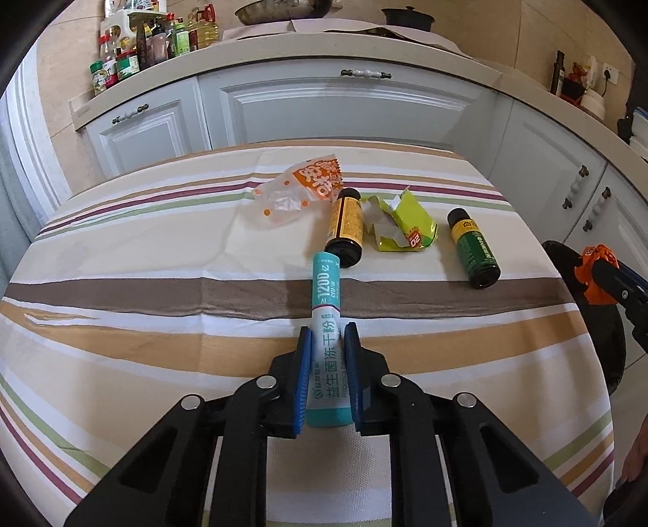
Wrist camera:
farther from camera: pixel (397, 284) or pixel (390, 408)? pixel (397, 284)
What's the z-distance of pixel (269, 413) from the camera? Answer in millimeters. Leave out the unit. 68
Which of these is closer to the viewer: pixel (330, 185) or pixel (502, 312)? pixel (502, 312)
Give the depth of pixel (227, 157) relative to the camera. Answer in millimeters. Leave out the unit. 279
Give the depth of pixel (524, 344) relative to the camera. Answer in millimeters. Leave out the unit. 121
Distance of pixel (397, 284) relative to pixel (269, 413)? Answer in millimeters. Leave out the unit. 111
